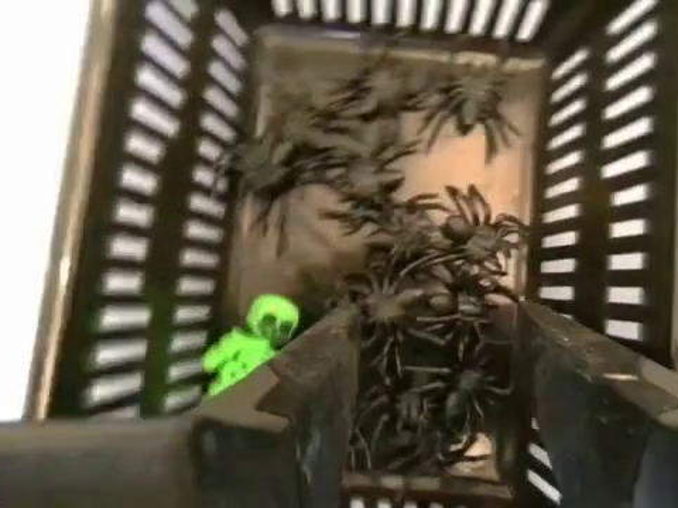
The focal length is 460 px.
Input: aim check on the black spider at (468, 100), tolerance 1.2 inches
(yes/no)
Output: no
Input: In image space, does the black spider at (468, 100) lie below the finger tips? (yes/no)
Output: no
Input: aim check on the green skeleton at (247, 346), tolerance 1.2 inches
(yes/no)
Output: no
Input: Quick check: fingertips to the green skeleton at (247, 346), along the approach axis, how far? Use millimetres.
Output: 13 millimetres
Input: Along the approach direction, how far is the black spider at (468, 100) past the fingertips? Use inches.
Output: 2.2 inches
